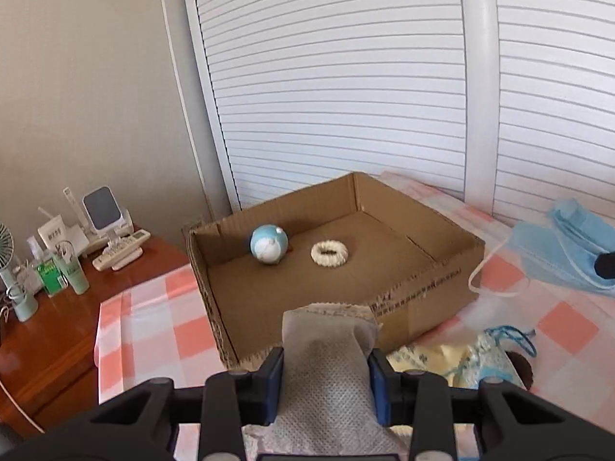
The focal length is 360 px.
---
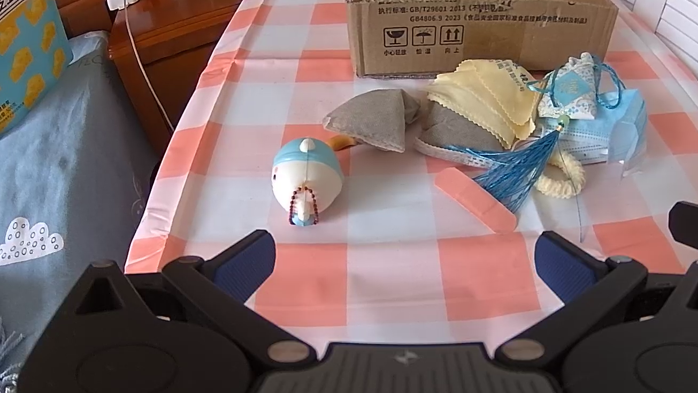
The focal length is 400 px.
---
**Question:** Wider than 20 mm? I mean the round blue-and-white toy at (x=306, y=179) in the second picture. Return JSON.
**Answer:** {"answer": true}

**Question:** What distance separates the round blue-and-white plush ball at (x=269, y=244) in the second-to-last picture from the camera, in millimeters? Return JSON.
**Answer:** {"answer_mm": 418}

